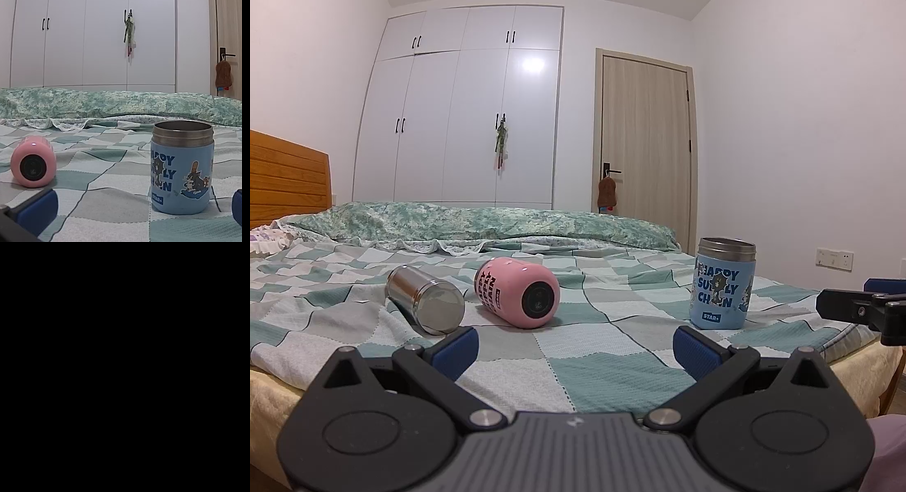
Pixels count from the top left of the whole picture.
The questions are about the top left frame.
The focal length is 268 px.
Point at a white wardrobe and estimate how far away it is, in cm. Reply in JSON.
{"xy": [95, 5], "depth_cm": 232.4}
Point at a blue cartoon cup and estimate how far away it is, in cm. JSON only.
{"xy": [182, 167], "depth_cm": 30.5}
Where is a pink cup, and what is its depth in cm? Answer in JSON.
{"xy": [33, 162], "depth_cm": 40.2}
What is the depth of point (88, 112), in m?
1.191
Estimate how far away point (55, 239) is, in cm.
24.1
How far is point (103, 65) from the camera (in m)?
2.374
